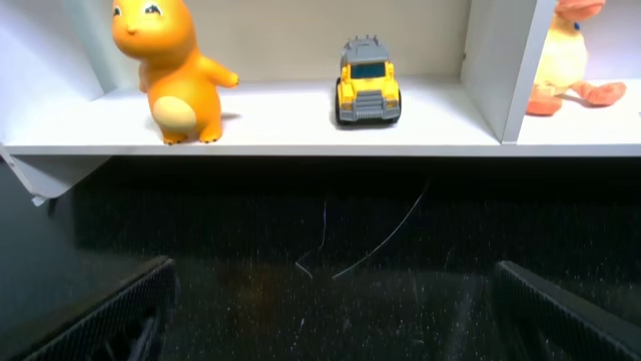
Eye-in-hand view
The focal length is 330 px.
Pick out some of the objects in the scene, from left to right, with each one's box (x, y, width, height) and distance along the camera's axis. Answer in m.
- orange dinosaur toy: [112, 0, 126, 144], 0.289 m
- yellow toy truck: [335, 36, 67, 90], 0.300 m
- orange dinosaur toy: [527, 0, 99, 115], 0.301 m

